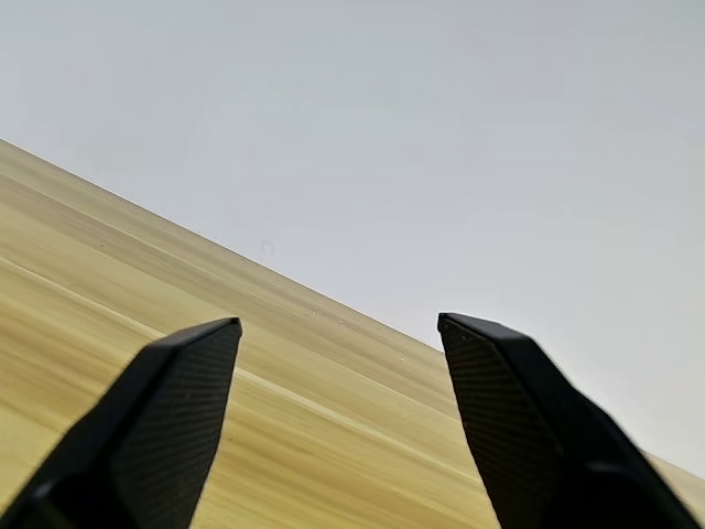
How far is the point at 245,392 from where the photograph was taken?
26.4 centimetres

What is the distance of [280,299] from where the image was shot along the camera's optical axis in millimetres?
479

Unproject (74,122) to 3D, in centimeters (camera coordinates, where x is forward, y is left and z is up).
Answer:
(48.6, 40.6, 23.4)

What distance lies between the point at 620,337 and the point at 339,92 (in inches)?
21.60

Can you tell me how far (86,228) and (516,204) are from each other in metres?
0.552

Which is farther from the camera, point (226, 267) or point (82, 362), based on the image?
point (226, 267)

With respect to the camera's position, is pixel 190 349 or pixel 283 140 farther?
pixel 283 140

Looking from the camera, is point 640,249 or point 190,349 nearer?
point 190,349

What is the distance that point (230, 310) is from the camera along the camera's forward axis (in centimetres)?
37.8

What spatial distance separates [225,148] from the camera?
48.4cm

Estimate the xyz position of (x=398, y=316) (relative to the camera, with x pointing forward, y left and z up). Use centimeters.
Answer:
(53.9, -7.4, -5.5)

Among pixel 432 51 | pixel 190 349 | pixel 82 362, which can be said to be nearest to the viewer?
pixel 190 349

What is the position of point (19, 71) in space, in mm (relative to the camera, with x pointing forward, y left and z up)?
(468, 484, 308)

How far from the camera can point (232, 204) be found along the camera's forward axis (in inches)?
19.97

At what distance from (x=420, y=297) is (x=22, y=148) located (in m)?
0.652

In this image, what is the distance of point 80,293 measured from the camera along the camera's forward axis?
0.279 meters

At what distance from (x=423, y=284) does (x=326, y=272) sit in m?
0.153

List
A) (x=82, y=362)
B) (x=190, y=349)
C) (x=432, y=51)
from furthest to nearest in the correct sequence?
(x=432, y=51), (x=82, y=362), (x=190, y=349)

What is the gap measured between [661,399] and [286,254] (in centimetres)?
63.8

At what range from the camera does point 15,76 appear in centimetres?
47.1

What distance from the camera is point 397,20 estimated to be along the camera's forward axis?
424 millimetres

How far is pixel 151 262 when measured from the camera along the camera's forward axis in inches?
15.49

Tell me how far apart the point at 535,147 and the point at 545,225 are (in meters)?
0.108
